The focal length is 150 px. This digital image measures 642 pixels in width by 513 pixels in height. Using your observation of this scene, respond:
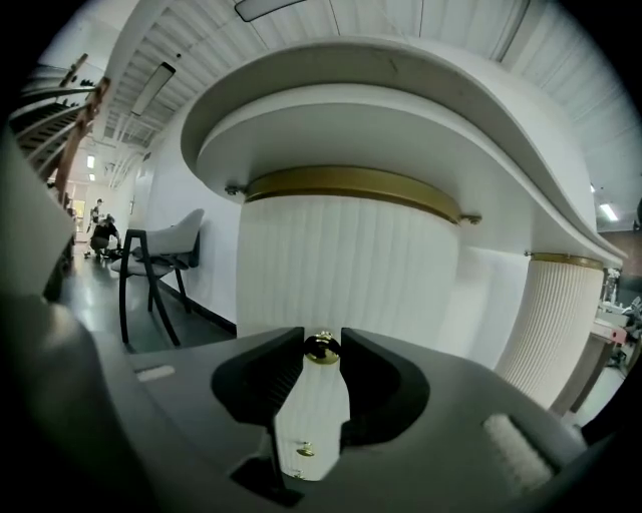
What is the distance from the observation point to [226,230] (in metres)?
0.801

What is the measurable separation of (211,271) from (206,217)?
36.1 cm

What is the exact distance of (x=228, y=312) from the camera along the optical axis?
2.706 ft

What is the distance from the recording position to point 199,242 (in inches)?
34.14

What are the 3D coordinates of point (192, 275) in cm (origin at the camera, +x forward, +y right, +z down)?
(91.4, -98.8, 15.5)

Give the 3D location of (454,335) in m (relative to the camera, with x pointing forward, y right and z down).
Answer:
(0.455, 0.534, 0.330)

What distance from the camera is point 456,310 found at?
1.472ft

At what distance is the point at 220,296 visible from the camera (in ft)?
2.747

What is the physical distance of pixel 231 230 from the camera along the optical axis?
0.790 m

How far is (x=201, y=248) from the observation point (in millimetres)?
874

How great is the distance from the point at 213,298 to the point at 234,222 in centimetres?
53.2

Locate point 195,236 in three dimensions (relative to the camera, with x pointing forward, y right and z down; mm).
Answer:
(734, -766, -104)

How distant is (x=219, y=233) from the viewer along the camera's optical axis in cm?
81.8

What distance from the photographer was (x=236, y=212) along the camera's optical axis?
776mm
